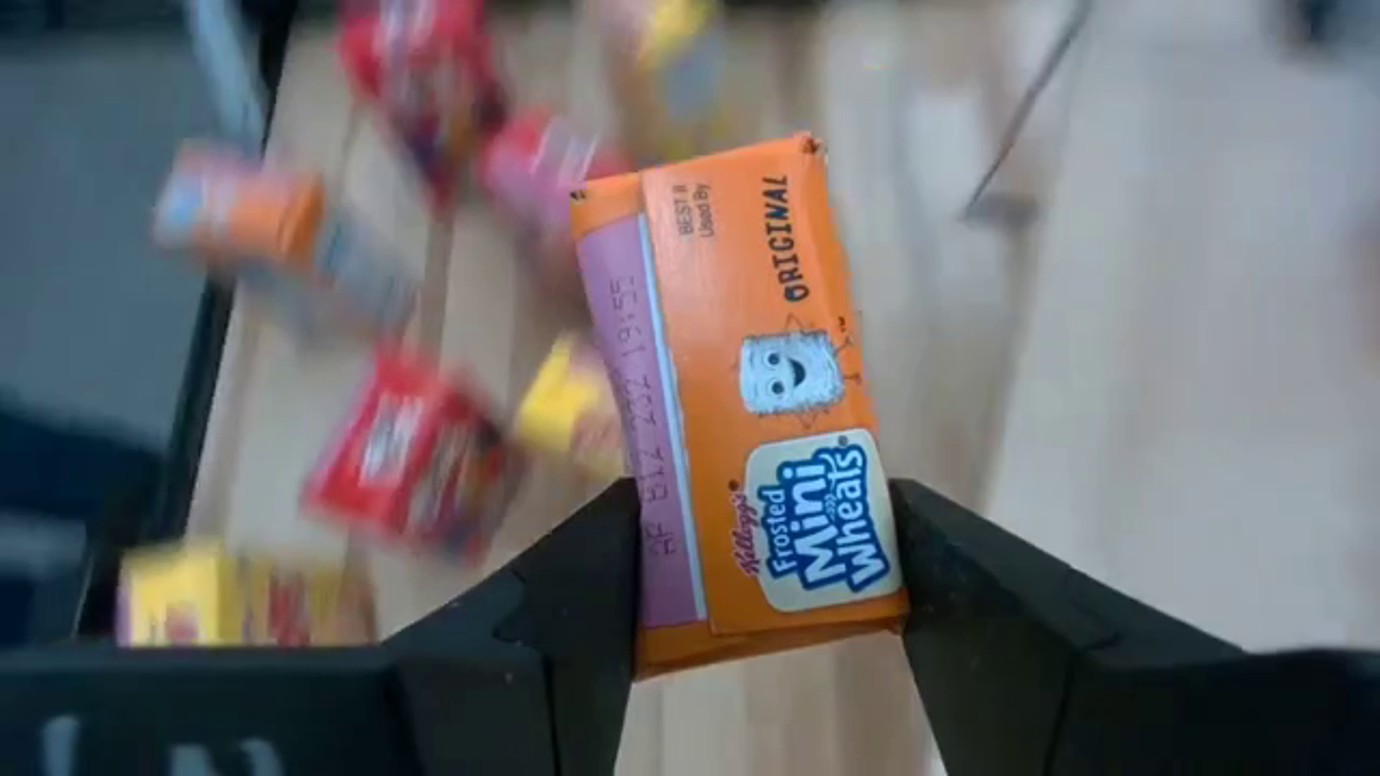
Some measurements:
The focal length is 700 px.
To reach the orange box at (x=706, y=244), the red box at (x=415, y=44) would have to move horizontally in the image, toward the right.
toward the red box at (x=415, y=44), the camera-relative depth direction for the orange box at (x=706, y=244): farther
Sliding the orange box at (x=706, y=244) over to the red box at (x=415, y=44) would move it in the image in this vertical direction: up.
